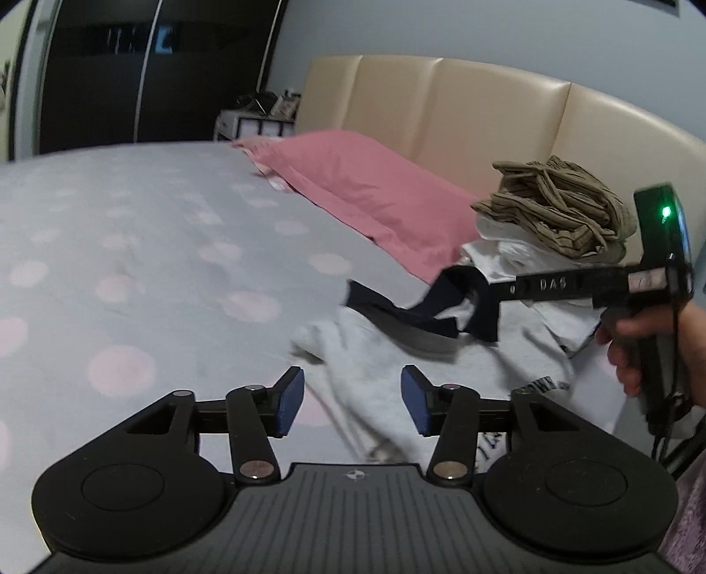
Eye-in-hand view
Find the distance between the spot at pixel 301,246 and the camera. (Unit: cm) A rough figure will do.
around 56 centimetres

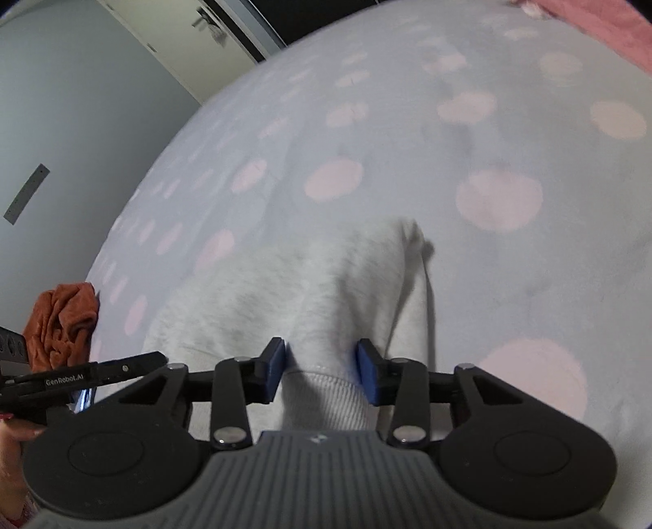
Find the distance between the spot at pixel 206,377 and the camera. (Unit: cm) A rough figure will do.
around 9 centimetres

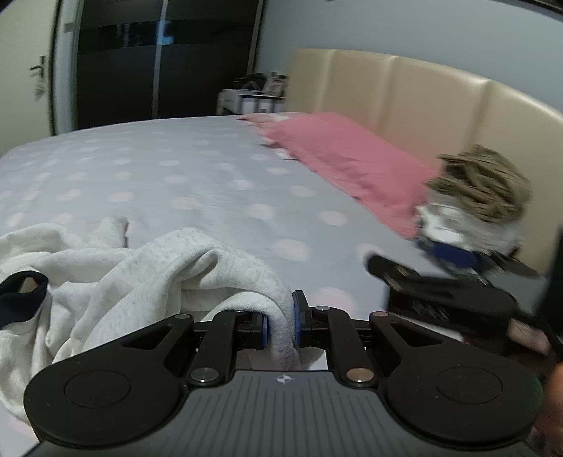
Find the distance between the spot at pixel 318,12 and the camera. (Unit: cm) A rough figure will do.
around 135 centimetres

